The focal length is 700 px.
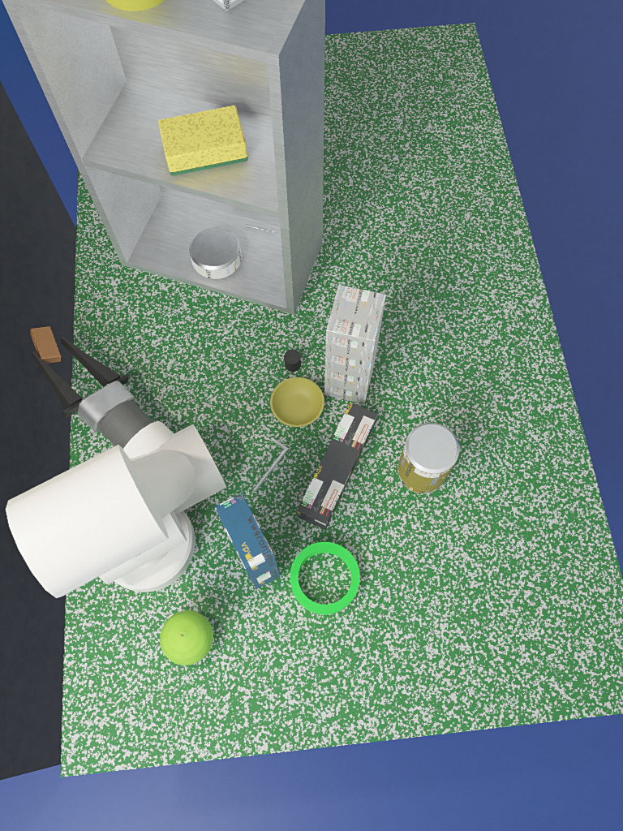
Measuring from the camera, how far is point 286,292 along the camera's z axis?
1.10 m

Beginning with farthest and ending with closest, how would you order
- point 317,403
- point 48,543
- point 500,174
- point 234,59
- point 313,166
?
1. point 500,174
2. point 317,403
3. point 313,166
4. point 234,59
5. point 48,543

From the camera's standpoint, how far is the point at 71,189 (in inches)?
82.47

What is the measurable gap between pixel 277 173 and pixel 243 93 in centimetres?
19.0

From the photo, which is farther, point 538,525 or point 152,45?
point 538,525

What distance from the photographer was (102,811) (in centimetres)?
147.9

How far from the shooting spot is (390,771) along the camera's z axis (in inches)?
59.16

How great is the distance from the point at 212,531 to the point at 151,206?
58.2 centimetres

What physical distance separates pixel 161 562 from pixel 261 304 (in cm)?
45.4

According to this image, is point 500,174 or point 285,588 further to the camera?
point 500,174

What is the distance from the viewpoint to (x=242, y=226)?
3.981 feet

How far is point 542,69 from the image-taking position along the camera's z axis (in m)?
2.26

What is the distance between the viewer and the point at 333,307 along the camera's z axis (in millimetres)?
923

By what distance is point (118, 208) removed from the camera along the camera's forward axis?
1.10 meters

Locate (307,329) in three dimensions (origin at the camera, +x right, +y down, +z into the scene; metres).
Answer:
(-0.007, -0.141, 1.151)

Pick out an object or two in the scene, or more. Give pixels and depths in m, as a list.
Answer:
- block (45,344): 1.044 m
- hex key (273,464): 1.058 m

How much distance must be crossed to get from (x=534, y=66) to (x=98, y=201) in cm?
180.7

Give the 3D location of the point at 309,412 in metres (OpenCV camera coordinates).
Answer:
(-0.003, -0.004, 1.091)
